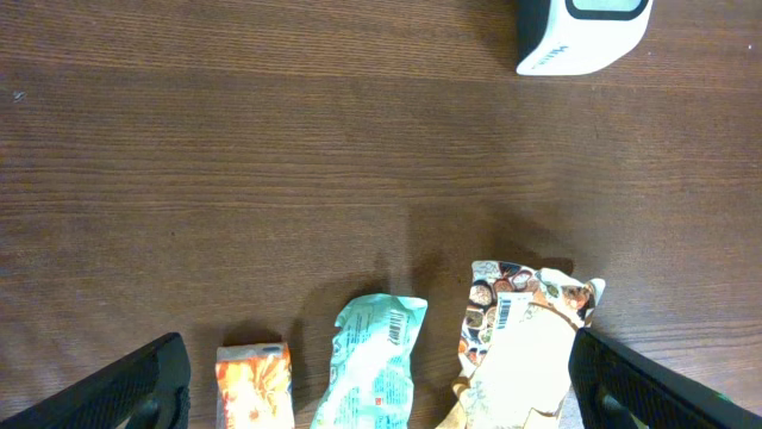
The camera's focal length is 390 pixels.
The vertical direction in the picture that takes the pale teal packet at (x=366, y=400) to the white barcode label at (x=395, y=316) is up.
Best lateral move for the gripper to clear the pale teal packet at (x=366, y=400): right.
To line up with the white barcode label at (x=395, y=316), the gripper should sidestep right.
